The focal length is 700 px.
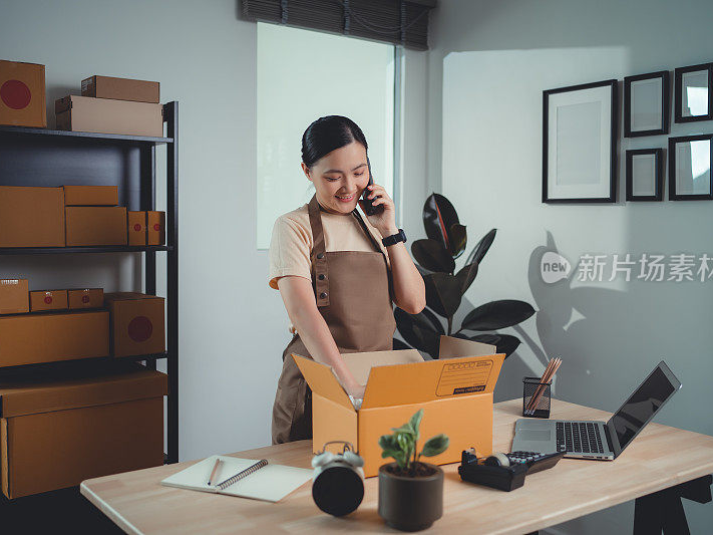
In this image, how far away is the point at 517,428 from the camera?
6.67ft

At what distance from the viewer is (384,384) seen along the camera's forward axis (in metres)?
1.52

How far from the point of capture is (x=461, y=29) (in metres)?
3.93

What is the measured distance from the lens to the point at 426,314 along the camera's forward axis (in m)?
3.43

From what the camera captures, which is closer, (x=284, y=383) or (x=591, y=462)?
(x=591, y=462)

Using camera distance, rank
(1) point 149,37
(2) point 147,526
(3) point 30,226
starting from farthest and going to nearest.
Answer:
(1) point 149,37, (3) point 30,226, (2) point 147,526

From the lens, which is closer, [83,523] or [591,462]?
[591,462]

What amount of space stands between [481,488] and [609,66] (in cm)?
228

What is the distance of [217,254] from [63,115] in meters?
0.98

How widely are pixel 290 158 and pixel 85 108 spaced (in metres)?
1.23

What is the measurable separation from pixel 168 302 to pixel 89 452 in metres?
0.67

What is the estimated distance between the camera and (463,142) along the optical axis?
12.9 feet

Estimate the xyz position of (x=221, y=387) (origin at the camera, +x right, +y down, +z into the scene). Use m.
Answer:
(-0.68, 0.61, 3.52)

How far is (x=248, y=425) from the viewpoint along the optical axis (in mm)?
3632

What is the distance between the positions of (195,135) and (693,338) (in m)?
2.41

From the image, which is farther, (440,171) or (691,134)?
(440,171)

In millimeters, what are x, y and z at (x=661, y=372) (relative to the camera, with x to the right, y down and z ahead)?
(842, 291, 1921)

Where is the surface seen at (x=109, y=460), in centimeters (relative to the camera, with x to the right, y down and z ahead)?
(-98, 76, 278)

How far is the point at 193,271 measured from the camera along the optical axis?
3401mm

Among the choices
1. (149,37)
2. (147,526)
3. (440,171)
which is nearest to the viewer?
(147,526)

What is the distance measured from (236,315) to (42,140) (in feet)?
3.99

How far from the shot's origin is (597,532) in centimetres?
320

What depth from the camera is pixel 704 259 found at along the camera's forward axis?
2.76 meters
